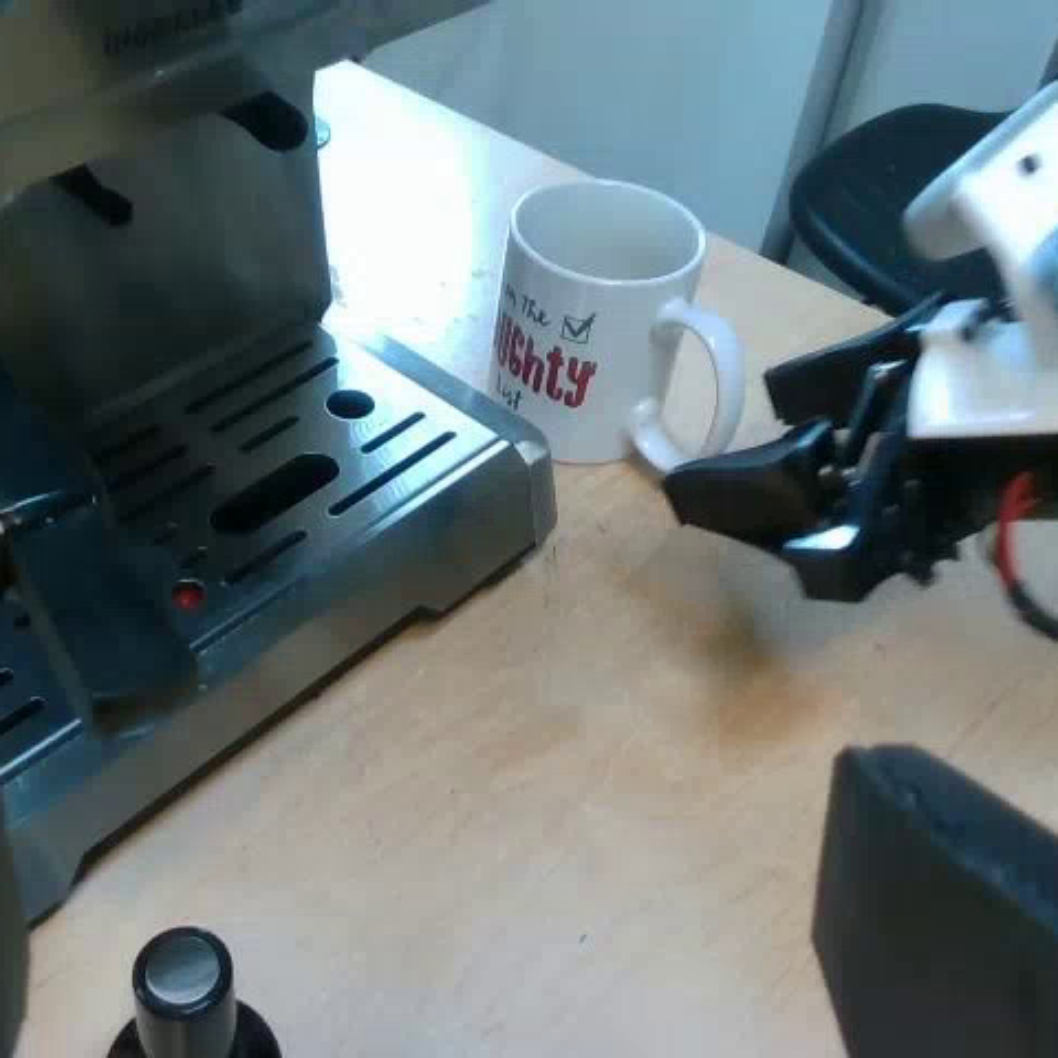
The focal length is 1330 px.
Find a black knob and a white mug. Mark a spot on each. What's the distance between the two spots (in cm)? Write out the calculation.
Black knob: pixel (181, 981), depth ≈ 32.6 cm
White mug: pixel (598, 320), depth ≈ 52.8 cm
Offset in the image plane ≈ 23.8 cm
Depth offset = 52.8 - 32.6 = 20.2 cm
Straight-line distance = √(offset in the image plane² + depth offset²) = √(23.8² + 20.2²) = 31.2 cm
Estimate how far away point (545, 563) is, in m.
0.538
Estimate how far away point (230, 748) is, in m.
0.461
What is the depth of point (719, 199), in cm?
147.4
